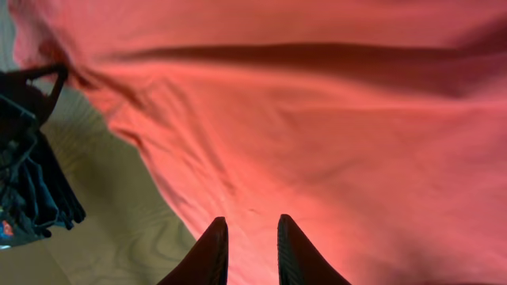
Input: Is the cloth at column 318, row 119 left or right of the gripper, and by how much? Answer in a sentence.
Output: Compared with the fingertips, the cloth at column 318, row 119 sits off to the side by 0.056 meters to the right.
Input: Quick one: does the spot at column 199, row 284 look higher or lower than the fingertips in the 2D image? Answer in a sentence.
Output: In the 2D image, the spot at column 199, row 284 appears lower than the fingertips.
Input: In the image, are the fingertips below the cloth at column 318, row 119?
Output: Yes.
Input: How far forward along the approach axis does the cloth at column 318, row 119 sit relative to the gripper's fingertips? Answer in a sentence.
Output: Along the tool axis, the cloth at column 318, row 119 sits beyond the tool tip by 0.136 meters.
